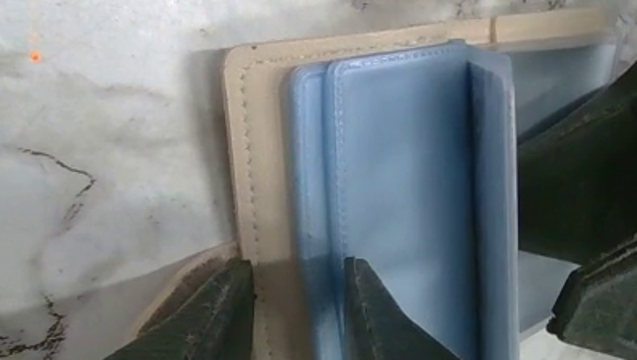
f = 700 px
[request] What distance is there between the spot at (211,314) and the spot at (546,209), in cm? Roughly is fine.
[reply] It comes to 12 centimeters.
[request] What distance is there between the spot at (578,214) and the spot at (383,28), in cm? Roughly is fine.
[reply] It comes to 8 centimeters.
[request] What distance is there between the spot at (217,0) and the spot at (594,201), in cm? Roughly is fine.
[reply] It comes to 13 centimeters.
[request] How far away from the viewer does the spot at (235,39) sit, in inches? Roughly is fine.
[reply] Close to 6 inches.
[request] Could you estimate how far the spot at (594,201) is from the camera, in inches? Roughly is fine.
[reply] About 8 inches.
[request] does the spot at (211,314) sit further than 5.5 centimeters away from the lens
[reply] Yep.
